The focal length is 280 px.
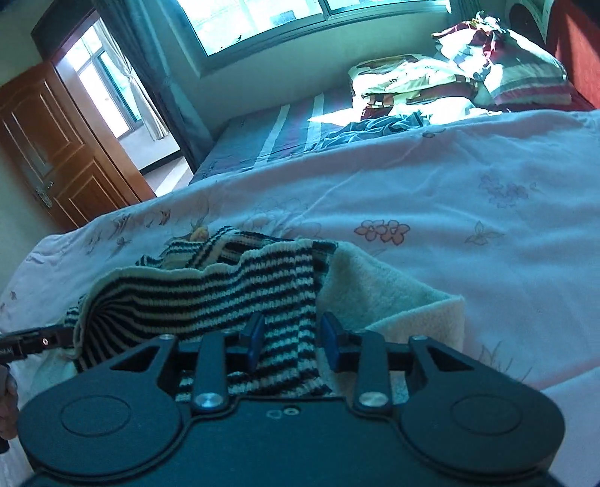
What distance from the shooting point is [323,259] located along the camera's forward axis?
192 millimetres

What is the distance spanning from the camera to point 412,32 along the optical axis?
1153mm

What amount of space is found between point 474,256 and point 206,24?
80.74 inches

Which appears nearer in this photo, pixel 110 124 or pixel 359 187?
pixel 359 187

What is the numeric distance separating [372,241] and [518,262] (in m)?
0.112

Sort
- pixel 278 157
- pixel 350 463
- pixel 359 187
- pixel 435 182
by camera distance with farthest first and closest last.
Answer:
pixel 278 157, pixel 359 187, pixel 435 182, pixel 350 463

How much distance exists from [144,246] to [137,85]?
3857 mm

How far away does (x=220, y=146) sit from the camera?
55.18 inches

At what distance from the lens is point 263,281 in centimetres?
19.5

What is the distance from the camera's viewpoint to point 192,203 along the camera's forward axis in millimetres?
341

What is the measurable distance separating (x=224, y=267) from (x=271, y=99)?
1693 millimetres

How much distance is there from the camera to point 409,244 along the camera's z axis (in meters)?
0.189

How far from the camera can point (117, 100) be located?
3.018m

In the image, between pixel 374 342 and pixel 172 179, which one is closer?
pixel 374 342

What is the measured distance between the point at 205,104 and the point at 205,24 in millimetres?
606

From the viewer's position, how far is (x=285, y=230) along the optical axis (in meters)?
0.241

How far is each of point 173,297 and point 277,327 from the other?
0.080 metres

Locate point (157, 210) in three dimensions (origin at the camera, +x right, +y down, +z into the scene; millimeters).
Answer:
(-198, -65, 366)

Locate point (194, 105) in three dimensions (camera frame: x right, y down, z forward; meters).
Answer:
(-0.681, -1.021, 1.622)

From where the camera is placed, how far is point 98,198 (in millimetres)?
1881

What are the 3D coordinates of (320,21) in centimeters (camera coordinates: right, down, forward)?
(15.7, -139.3, 122.9)

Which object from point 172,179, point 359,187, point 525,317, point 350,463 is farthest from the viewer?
point 172,179

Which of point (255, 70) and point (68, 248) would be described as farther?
point (255, 70)
